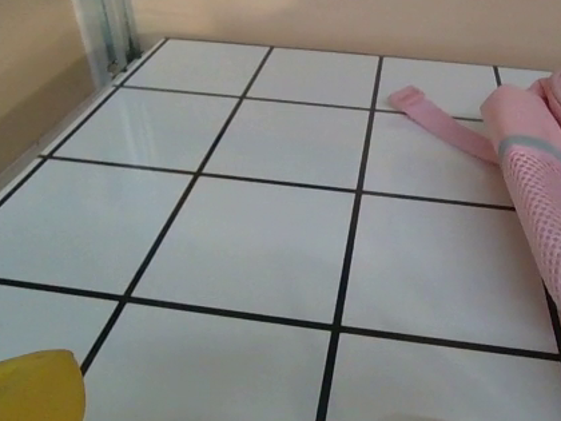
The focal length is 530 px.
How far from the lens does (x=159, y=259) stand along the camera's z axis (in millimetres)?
276

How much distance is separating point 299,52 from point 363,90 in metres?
0.090

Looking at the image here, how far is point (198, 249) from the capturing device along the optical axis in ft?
0.922

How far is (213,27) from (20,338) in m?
0.345

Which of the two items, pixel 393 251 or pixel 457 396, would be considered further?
pixel 393 251

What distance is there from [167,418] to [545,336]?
0.164 metres

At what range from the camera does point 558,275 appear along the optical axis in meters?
0.199

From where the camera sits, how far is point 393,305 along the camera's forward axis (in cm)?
24.6

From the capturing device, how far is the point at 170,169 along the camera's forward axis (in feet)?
1.107

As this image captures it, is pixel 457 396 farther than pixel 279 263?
No

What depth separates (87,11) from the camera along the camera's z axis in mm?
481

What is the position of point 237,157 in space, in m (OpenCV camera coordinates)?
(-0.027, -0.035, 0.345)

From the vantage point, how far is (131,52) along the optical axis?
513 millimetres

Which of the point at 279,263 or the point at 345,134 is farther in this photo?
the point at 345,134

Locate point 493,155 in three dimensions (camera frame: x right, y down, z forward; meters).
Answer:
(0.139, -0.036, 0.332)

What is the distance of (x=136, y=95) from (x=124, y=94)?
1.0 centimetres

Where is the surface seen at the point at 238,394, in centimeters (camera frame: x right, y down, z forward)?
(-1.6, 7.3, 21.6)

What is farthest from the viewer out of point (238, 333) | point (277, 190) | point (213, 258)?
point (277, 190)

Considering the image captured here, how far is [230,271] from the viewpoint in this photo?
0.267 meters

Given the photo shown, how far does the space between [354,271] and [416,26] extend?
0.916 feet

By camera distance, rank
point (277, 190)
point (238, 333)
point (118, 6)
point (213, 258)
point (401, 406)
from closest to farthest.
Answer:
point (401, 406) < point (238, 333) < point (213, 258) < point (277, 190) < point (118, 6)

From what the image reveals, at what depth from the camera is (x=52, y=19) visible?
0.448 m

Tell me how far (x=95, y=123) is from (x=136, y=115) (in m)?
0.028
